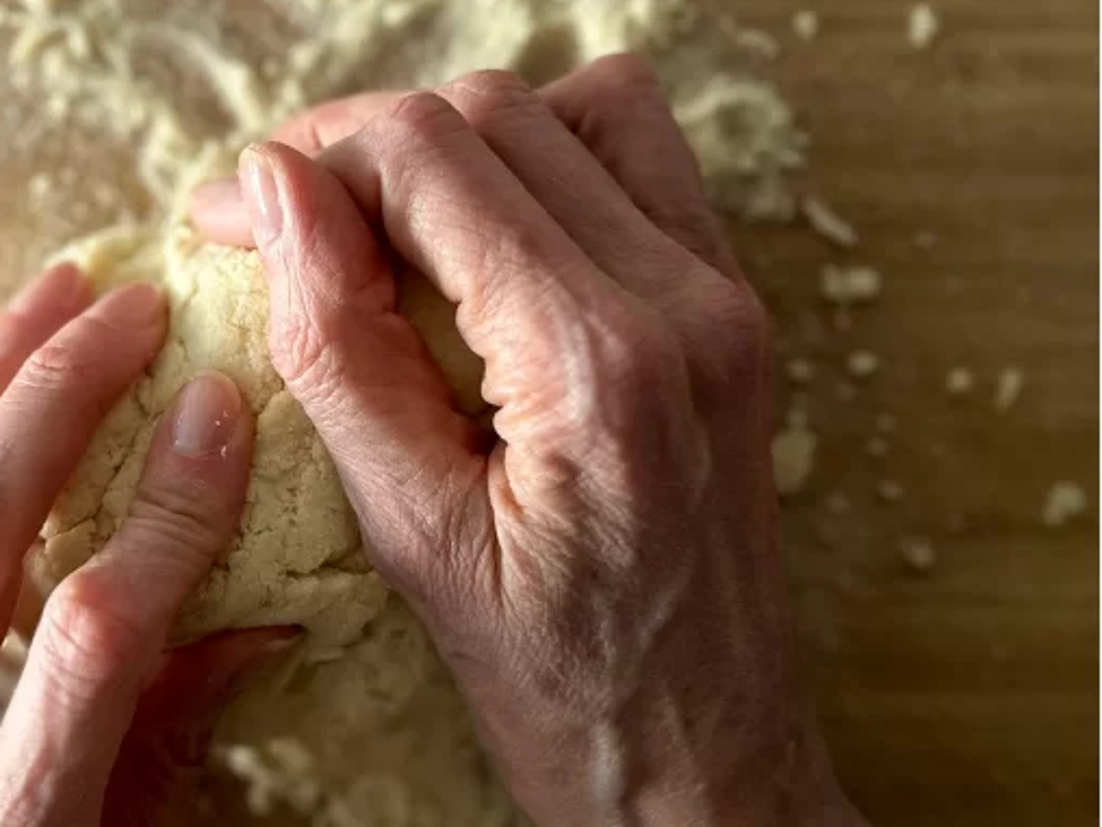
<question>depth of the dough ball</question>
<answer>0.393 m.</answer>
<question>I need to know: is the surface at (x=812, y=268) nearer the camera than the surface at (x=40, y=415) is? (yes/no)</question>
<answer>No.</answer>
<question>What's the depth of the surface at (x=439, y=485) in this frame?</question>
<answer>0.374 m.</answer>
